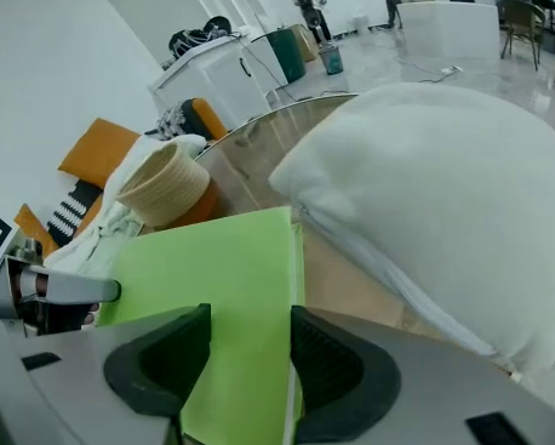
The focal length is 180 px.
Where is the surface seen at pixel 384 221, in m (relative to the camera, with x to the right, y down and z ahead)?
(0.063, -0.001, 0.102)

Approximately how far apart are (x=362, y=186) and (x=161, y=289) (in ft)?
0.524

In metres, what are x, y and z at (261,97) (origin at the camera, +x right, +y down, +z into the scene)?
(-0.083, -0.783, 1.015)

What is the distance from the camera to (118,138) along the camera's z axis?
0.703m

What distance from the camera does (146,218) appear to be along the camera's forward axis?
28.6 centimetres

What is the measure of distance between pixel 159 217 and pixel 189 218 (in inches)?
2.16

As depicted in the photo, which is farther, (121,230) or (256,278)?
(121,230)

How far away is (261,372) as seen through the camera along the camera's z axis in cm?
8.5

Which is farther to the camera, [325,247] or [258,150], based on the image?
[258,150]

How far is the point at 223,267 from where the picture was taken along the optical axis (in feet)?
0.362

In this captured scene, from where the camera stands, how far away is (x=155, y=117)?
105.9 centimetres

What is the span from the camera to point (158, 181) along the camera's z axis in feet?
0.741

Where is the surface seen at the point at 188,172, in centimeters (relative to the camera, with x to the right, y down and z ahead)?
(-13.8, -7.9, 26.0)

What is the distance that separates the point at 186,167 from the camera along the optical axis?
25.4cm

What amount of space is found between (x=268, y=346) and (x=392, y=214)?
0.100m

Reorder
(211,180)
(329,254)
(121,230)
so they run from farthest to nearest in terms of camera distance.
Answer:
(121,230), (211,180), (329,254)

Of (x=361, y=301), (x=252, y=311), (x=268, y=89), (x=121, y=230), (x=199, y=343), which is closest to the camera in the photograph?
(x=199, y=343)

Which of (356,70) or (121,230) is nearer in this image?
(121,230)

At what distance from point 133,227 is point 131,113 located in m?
1.013

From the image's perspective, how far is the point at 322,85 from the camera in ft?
5.239

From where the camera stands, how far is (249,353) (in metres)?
0.091

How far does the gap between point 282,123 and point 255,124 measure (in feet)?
0.269

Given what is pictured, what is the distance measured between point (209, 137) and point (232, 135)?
41.6cm
